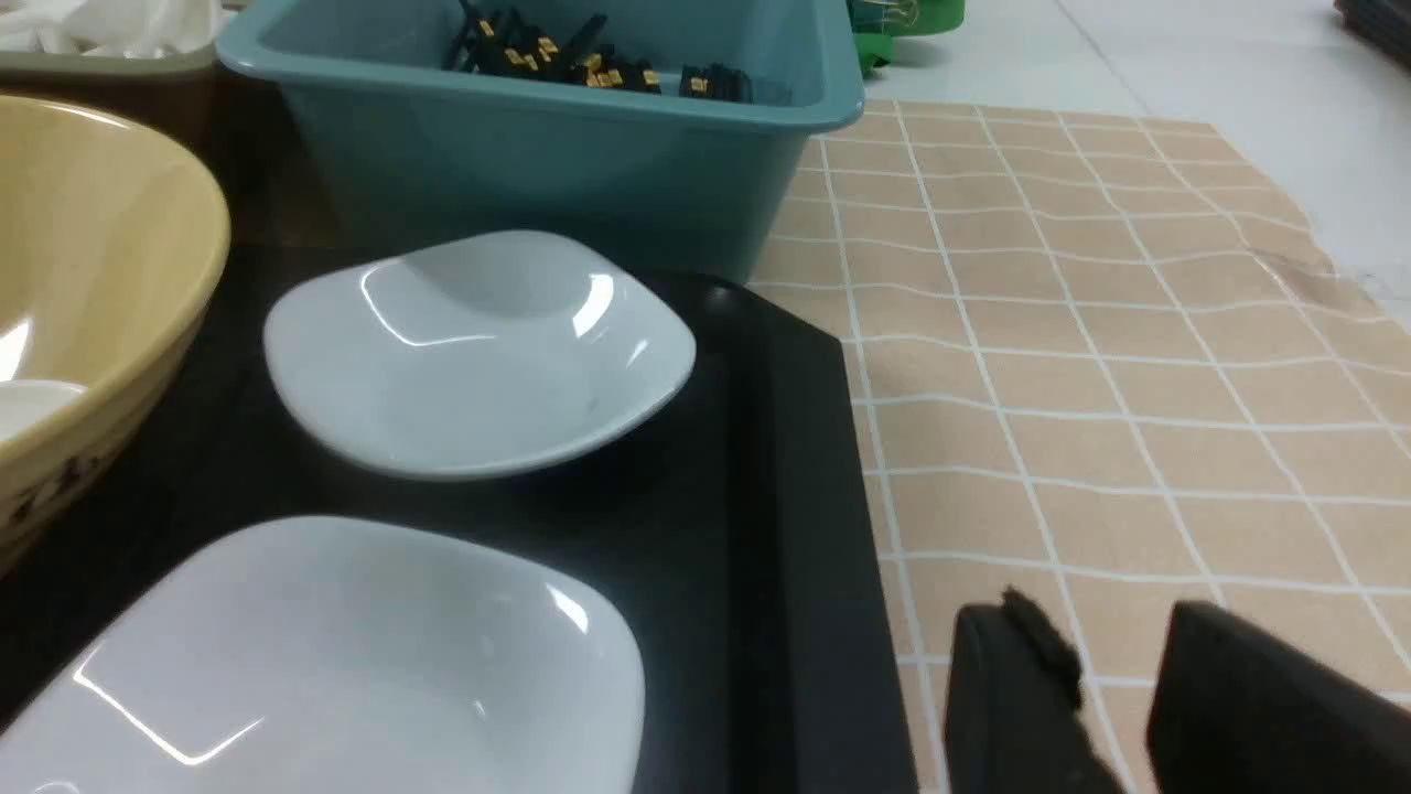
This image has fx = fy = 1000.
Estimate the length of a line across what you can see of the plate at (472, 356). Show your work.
Actual span ~ 12.6 cm
Edge pixels: (287, 407), (671, 311)
Span in the image = sqrt((671 - 287)**2 + (407 - 311)**2) = 396 px
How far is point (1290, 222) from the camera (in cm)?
49.6
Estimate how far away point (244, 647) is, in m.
0.244
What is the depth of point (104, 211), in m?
0.304
